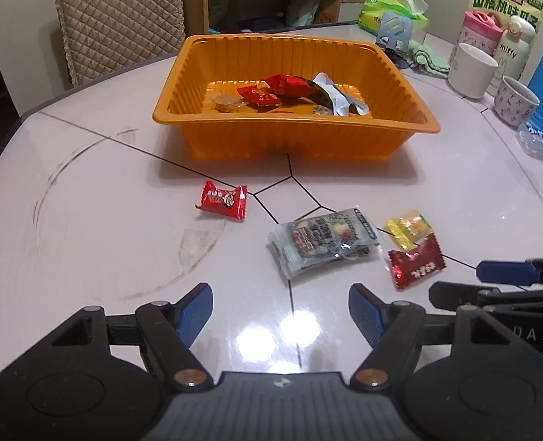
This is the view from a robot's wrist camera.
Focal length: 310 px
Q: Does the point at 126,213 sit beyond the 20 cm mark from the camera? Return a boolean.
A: True
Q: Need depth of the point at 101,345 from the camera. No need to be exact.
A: Approx. 7 cm
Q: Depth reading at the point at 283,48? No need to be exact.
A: Approx. 38 cm
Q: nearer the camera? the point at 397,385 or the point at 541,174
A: The point at 397,385
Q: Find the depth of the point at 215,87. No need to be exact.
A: Approx. 40 cm
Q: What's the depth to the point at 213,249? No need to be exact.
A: Approx. 25 cm
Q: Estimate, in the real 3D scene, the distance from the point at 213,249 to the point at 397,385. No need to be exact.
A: Approx. 21 cm
